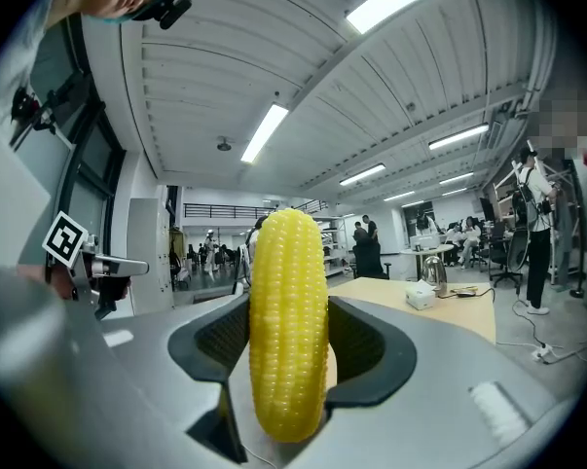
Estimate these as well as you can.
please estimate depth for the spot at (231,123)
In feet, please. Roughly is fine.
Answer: About 5 feet.
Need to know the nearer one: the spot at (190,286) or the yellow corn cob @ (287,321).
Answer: The yellow corn cob @ (287,321).
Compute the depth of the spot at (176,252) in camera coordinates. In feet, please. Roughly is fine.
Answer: About 9 feet.
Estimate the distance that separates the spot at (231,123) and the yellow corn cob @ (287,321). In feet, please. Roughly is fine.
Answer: About 8 feet.
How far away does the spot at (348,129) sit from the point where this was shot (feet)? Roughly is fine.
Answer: About 7 feet.
